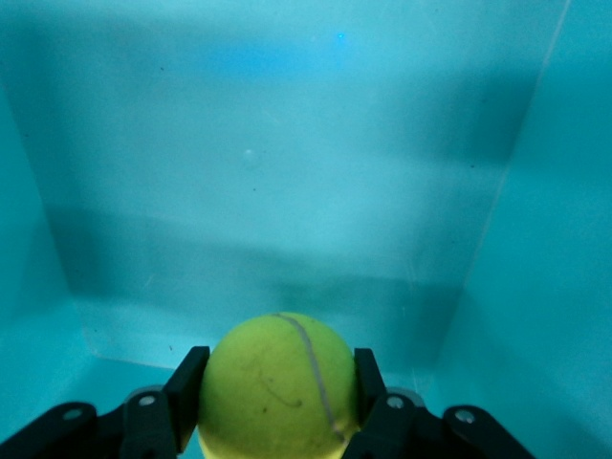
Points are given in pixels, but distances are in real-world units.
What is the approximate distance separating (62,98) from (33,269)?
0.290 feet

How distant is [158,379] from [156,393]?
5.24 inches

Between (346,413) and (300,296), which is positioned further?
(300,296)

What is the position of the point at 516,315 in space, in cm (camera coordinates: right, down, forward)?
(8.1, 3.3, 14.3)

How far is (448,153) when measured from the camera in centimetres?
15.3

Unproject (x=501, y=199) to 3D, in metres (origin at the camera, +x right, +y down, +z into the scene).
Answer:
(0.083, -0.014, 0.159)

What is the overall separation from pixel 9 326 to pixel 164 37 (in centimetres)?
15.4

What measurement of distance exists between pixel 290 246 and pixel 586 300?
0.392 ft

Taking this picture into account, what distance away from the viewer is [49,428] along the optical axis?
0.10 m

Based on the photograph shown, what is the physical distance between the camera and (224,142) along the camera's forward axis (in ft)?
0.53

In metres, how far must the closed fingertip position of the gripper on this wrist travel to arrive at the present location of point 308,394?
0.04

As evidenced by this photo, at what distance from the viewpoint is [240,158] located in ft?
0.54

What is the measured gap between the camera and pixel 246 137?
0.518ft

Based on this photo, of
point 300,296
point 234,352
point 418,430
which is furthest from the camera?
point 300,296

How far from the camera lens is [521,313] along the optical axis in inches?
5.51

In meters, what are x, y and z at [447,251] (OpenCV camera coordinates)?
(0.067, 0.010, 0.177)

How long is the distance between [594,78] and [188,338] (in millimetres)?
226

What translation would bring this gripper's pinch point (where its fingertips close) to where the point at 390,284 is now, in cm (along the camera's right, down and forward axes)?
(5.3, -3.2, 2.7)

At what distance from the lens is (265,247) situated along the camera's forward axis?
18.6 centimetres

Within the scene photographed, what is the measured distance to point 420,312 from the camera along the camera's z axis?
19.8 cm

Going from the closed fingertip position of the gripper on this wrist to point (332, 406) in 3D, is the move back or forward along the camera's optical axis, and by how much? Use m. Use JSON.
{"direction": "back", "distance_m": 0.042}

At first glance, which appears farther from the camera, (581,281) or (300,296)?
(300,296)

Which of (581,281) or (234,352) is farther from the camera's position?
(234,352)

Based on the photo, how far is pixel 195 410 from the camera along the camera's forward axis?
0.441 feet

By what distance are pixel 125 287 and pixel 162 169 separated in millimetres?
81

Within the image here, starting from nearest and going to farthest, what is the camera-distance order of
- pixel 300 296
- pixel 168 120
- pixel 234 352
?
1. pixel 234 352
2. pixel 168 120
3. pixel 300 296

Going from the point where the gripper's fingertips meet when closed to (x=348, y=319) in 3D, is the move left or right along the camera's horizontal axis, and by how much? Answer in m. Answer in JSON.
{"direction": "right", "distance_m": 0.033}
